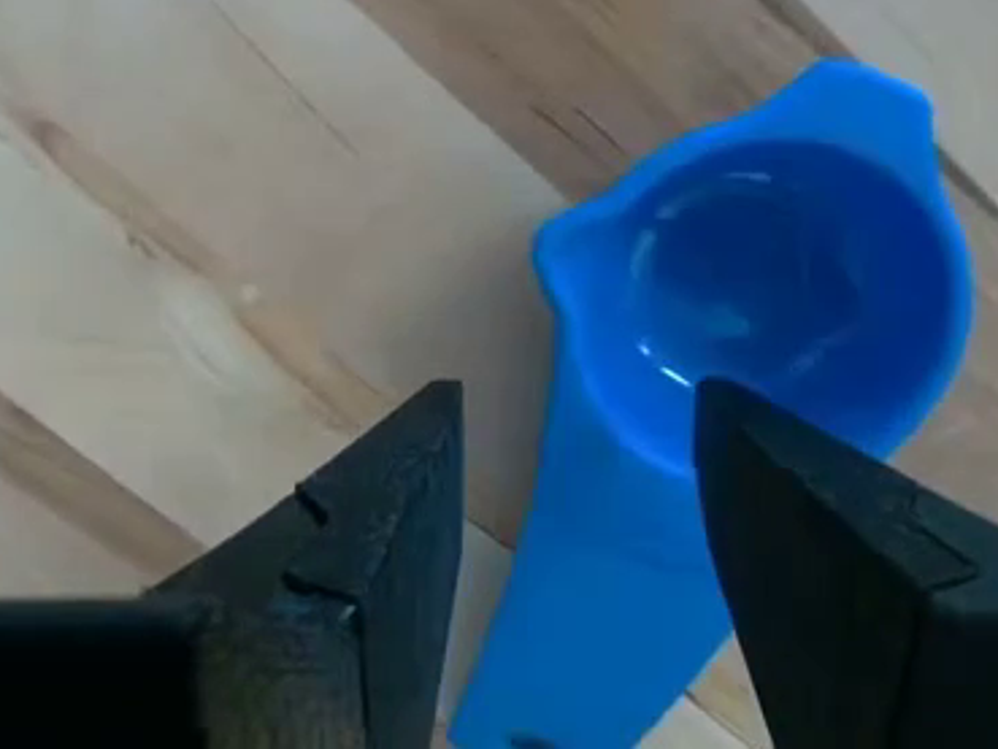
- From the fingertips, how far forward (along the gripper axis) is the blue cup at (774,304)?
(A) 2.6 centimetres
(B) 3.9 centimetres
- A
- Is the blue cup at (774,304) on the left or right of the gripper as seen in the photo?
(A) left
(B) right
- B
